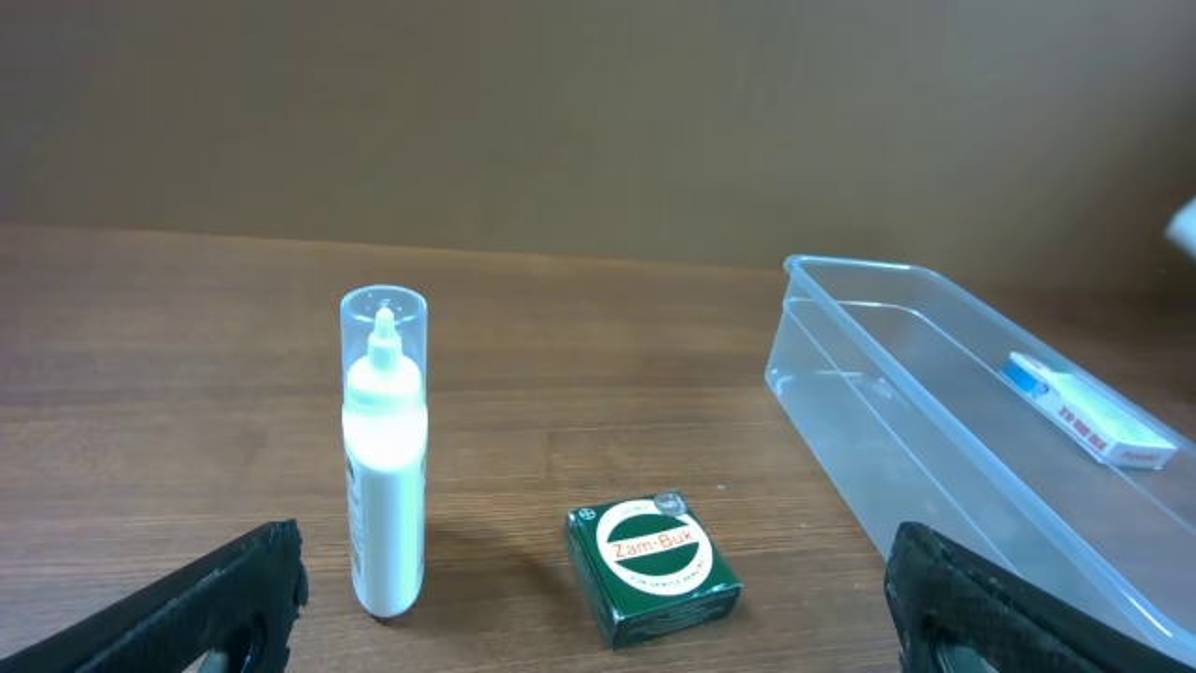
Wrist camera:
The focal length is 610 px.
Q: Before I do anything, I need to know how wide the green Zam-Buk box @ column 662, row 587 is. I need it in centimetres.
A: 6 centimetres
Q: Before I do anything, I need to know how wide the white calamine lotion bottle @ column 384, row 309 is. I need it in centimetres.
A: 3 centimetres
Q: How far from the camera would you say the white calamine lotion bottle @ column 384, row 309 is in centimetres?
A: 21 centimetres
